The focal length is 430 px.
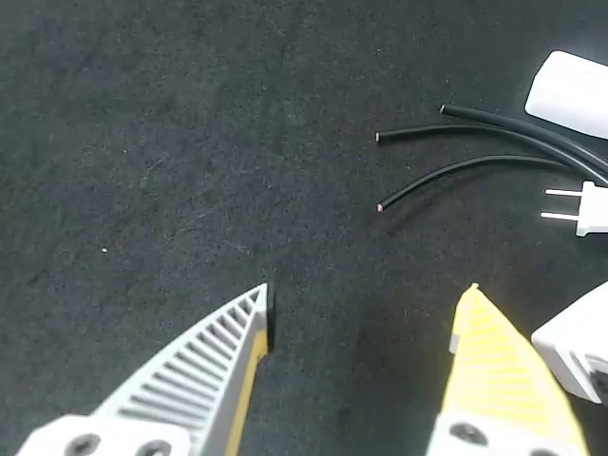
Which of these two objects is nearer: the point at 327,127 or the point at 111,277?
the point at 111,277

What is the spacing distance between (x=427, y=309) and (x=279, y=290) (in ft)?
0.217

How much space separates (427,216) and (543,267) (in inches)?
2.20

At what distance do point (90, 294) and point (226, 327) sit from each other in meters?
0.117

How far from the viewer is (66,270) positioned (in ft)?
0.653

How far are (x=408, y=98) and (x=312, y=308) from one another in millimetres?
123

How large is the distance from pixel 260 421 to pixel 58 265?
0.378 feet

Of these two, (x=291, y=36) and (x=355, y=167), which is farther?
(x=291, y=36)

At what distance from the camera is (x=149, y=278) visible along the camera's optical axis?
197 millimetres

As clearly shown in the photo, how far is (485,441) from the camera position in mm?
70

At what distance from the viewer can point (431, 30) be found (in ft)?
0.806

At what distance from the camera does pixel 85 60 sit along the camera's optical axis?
0.240 metres

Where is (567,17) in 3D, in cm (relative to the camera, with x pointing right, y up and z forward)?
(15.8, 11.9, 24.9)

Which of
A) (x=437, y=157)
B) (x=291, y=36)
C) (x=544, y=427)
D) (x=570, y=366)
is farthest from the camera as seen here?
(x=291, y=36)

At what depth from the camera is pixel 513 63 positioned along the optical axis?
23.7 centimetres

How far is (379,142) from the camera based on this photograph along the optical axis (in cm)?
22.1

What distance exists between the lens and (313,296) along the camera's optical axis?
194 millimetres

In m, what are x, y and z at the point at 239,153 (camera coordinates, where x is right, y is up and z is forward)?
(-0.028, 0.035, 0.219)

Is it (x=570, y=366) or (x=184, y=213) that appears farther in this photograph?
(x=184, y=213)

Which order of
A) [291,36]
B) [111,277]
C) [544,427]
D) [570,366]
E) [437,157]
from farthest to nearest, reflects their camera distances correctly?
[291,36] → [437,157] → [111,277] → [570,366] → [544,427]

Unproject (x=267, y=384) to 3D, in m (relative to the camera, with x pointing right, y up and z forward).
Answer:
(-0.011, -0.067, 0.181)

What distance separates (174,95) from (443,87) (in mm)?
144

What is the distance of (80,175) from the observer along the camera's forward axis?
216mm
